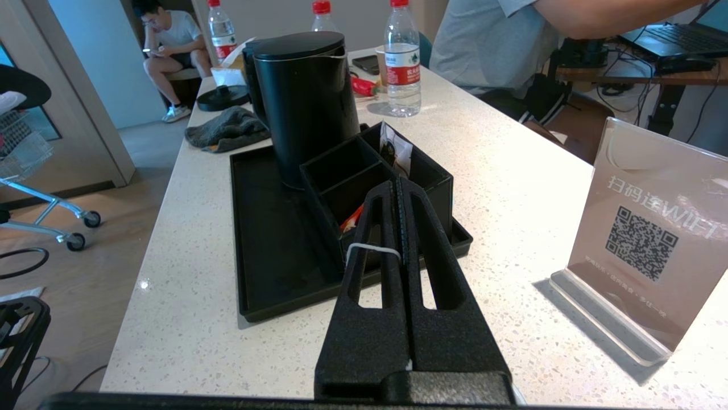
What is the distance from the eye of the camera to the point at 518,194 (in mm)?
462

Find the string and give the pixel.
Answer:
(373, 248)

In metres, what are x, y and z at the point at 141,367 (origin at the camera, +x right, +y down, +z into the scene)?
(-0.199, 0.141, 0.322)

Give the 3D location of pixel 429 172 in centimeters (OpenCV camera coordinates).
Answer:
(6.3, -3.4, 36.8)

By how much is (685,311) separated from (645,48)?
999 millimetres

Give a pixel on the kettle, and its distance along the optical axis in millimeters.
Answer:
(303, 103), 453 millimeters

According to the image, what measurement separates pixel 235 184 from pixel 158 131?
309.5 cm

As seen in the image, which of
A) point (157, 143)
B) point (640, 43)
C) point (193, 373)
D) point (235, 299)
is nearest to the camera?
point (193, 373)

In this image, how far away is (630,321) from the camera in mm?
295

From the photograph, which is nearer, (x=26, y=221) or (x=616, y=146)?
(x=616, y=146)

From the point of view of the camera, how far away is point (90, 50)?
2887 millimetres

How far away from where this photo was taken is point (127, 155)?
245.6 cm

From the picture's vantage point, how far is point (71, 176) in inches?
88.32

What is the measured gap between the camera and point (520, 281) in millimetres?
352

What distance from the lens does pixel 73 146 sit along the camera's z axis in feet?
7.090

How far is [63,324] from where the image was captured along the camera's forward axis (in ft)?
4.810

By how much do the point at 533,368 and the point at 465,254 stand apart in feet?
0.428

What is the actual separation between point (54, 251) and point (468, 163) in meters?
2.258

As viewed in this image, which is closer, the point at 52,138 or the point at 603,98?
the point at 603,98
